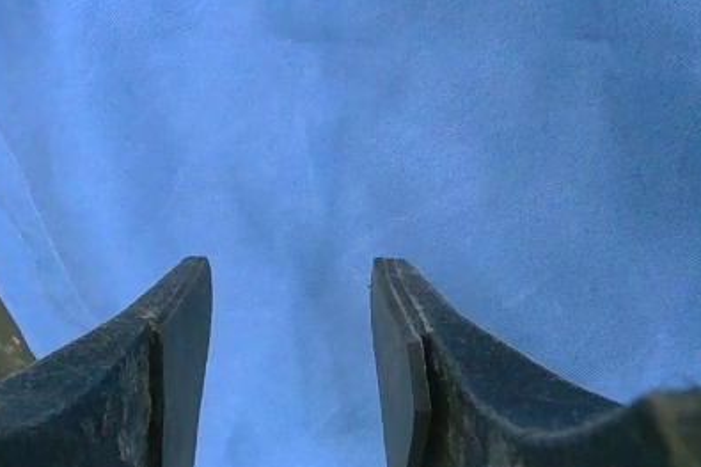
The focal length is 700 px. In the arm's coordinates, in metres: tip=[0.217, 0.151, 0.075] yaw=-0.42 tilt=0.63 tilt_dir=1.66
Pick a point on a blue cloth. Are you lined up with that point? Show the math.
Blue cloth: at (522, 25)
Spot straight below the gripper: (368, 178)
Error right in the image ≈ 0.040 m
Error up in the image ≈ 0.045 m
Image right, in the arm's axes = (cos(yaw), sin(yaw)) = (cos(-0.42), sin(-0.42)) = (0.913, -0.408)
Image up, in the arm's axes = (-sin(yaw), cos(yaw)) = (0.408, 0.913)
Move = error right * image right + error up * image up = 0.040 * (0.913, -0.408) + 0.045 * (0.408, 0.913) = (0.055, 0.025) m
Target = tip + move = (0.217, 0.151) + (0.055, 0.025) = (0.272, 0.176) m
Length of the move = sqrt(0.055^2 + 0.025^2) = 0.060 m
Lined up (within 0.02 m)? 0.060 >= 0.02, so no
